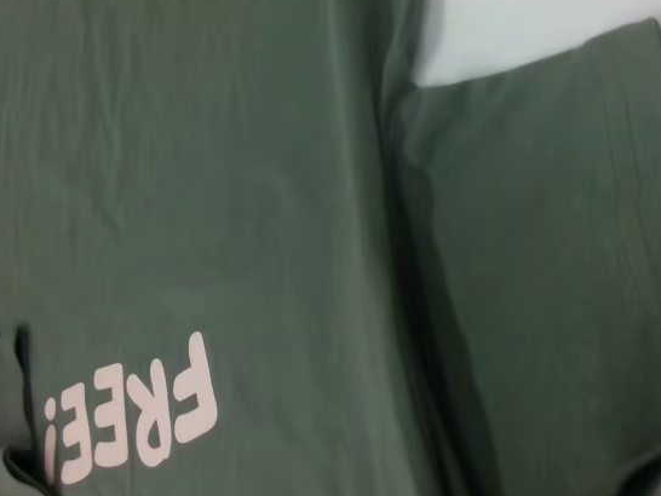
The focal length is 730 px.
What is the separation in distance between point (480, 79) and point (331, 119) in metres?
0.071

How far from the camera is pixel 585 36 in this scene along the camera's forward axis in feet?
0.723

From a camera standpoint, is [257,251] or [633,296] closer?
[633,296]

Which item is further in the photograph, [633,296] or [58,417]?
[58,417]

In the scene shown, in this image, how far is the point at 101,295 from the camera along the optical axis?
419 millimetres

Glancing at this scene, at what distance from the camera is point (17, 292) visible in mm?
502

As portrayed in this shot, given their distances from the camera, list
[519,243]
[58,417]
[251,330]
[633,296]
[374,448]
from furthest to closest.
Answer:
[58,417], [251,330], [374,448], [519,243], [633,296]

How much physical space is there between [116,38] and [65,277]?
0.483ft

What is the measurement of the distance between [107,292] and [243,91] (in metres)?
0.149

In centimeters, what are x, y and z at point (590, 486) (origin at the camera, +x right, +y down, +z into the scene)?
(7.2, 6.6, 20.5)

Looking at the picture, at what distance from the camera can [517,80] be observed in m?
0.235

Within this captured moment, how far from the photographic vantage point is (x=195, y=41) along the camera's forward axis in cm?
37.4

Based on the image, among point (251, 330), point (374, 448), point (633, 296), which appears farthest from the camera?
point (251, 330)

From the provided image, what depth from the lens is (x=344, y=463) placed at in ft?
0.892

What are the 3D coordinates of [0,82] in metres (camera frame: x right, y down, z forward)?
(-0.250, -0.126, 0.564)

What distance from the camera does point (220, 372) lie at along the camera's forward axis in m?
0.332

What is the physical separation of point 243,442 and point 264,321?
0.052 m

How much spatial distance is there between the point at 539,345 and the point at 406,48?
117 mm

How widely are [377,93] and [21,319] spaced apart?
330mm

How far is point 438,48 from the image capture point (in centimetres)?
26.1

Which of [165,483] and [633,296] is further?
[165,483]

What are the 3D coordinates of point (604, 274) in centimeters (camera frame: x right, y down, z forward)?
(7.7, 0.7, 20.8)

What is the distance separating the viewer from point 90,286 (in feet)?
1.409
